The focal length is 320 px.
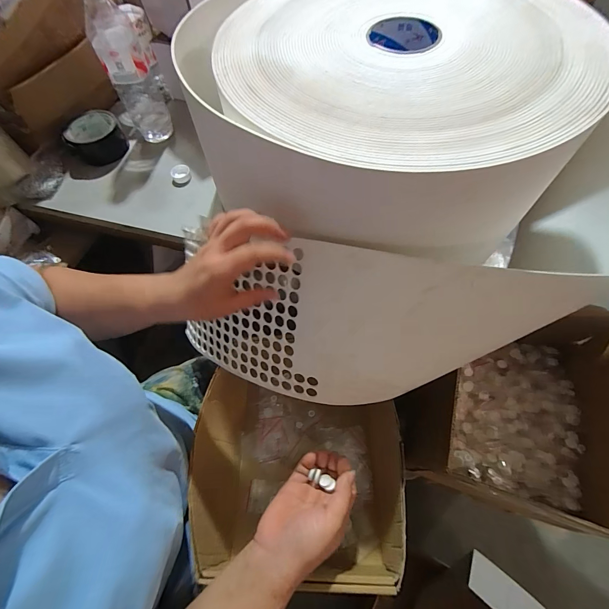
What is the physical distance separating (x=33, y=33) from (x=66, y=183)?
0.221m

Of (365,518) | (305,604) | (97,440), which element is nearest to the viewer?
(97,440)

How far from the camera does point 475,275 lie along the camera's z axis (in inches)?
11.53

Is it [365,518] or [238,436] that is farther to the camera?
[238,436]

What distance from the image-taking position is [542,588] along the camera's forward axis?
91.8 centimetres

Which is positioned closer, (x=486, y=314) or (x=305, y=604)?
(x=486, y=314)

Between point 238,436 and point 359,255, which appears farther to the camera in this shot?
point 238,436

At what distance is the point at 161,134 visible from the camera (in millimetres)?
617

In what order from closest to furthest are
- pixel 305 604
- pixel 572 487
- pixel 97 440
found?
pixel 97 440 → pixel 572 487 → pixel 305 604

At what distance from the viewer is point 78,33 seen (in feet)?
1.822

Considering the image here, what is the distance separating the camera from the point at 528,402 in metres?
0.542

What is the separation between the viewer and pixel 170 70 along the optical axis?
624 mm

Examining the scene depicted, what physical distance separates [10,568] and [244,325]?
277 millimetres

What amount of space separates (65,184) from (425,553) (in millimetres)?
1246

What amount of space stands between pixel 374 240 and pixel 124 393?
0.949 feet

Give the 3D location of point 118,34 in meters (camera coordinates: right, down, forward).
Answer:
(-0.294, -0.426, 0.502)

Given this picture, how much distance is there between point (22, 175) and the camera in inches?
20.92

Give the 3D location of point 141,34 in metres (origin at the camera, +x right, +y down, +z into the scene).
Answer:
(-0.288, -0.477, 0.561)

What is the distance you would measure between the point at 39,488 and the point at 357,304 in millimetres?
290

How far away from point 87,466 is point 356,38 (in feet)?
1.617

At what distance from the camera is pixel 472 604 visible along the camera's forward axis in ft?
2.652

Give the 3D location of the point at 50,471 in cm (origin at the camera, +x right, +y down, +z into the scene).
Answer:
(-17.2, 11.4, 21.6)

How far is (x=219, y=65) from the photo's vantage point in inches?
13.43
